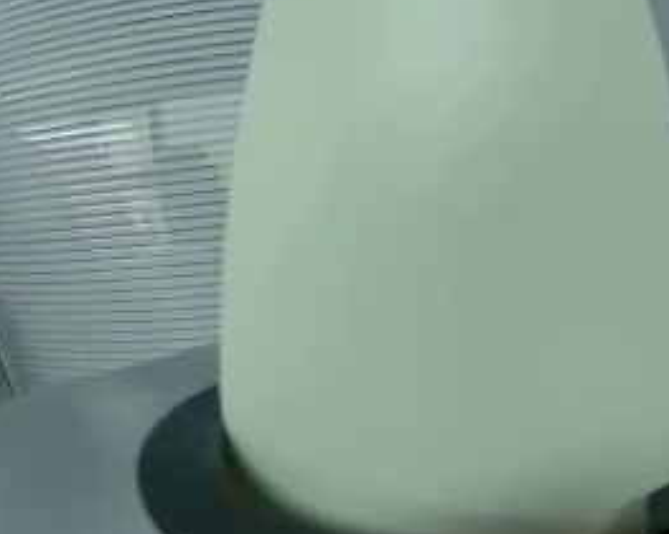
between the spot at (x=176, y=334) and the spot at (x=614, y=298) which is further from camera the spot at (x=176, y=334)
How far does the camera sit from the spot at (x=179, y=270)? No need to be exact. 0.87 metres
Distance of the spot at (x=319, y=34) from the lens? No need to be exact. 0.07 metres
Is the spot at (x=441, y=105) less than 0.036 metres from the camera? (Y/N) N
